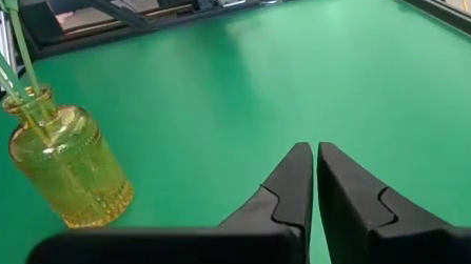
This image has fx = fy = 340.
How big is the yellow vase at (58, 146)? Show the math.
Physical size ~ 12.4 cm
Opposite edges: (22, 104), (118, 216)
Size in the image = sqrt((118 - 22)**2 + (216 - 104)**2) = 148 px
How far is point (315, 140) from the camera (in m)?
0.351
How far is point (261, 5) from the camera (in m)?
0.731
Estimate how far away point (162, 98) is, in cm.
47.0
